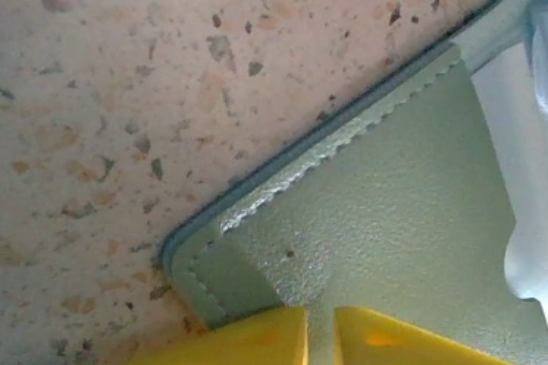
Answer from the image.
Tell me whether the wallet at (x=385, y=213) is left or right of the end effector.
right
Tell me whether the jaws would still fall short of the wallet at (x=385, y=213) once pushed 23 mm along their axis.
no
